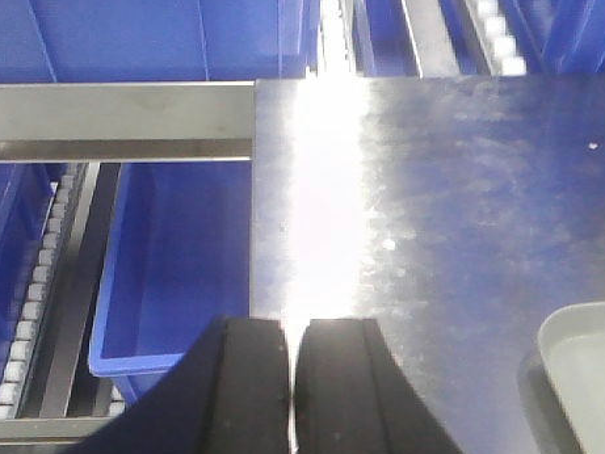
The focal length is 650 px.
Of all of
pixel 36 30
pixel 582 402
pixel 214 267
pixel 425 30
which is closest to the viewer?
pixel 582 402

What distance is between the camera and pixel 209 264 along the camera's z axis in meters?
1.055

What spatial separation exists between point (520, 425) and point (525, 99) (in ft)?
0.982

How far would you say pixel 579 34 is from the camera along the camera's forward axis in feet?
1.837

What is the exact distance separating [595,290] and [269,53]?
31.9 cm

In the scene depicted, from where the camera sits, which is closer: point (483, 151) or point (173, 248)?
point (483, 151)

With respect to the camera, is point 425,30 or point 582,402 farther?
point 425,30

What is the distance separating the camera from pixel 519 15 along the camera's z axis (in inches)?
26.42

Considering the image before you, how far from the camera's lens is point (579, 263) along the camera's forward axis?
1.342ft

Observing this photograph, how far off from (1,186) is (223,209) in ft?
1.306

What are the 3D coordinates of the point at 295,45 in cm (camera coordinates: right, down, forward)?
(-0.5, -15.6, 55.3)

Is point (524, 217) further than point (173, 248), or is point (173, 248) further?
point (173, 248)

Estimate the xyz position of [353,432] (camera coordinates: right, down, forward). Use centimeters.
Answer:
(0.7, 2.8, 8.9)

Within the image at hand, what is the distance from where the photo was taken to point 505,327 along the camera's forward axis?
1.221 ft

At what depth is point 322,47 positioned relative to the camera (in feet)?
2.069

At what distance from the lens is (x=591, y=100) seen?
1.762 feet

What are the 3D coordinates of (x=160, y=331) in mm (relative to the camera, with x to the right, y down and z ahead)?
(-210, 155, 966)

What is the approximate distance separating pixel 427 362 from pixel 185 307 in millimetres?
689

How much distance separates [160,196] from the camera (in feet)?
3.773

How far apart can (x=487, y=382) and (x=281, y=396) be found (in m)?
0.274

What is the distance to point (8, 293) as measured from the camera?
0.963 m

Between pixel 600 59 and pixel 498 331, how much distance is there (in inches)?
12.66

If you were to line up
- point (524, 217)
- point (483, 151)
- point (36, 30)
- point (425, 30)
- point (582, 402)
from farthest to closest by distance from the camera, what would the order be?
point (425, 30) > point (36, 30) > point (483, 151) > point (524, 217) > point (582, 402)
